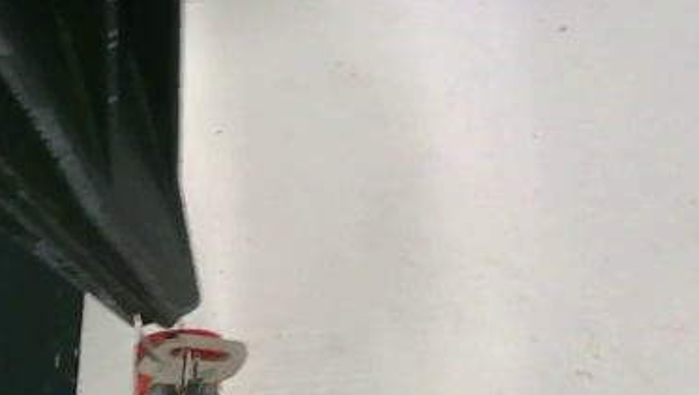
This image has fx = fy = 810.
the camera and the surface at <85, 188> more than 20 centimetres apart? Answer yes or no.
No.
I want to know how far the surface at <694, 332> is from the camera. Give it in cm.
Roughly 39.8 centimetres.
What's the as-the-crow-flies distance from the surface at <227, 15> to the surface at <422, 51> in cm?
Roughly 12.1 centimetres.
